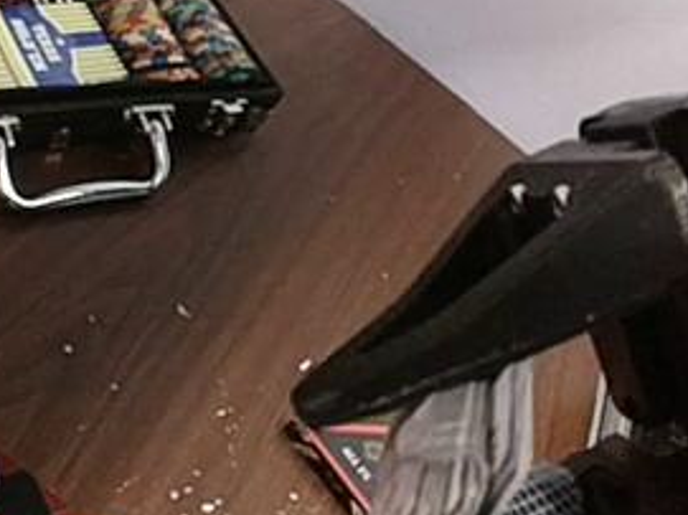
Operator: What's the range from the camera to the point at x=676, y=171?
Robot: 13.3 centimetres.
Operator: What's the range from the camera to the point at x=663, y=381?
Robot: 18.5 centimetres.
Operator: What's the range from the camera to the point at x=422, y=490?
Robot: 10.7 centimetres.
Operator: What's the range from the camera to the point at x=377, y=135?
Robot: 60.4 centimetres.
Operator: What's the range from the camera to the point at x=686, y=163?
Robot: 15.4 centimetres.
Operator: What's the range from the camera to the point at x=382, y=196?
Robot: 56.1 centimetres.
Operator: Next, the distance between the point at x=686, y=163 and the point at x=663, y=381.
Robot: 5.7 centimetres.
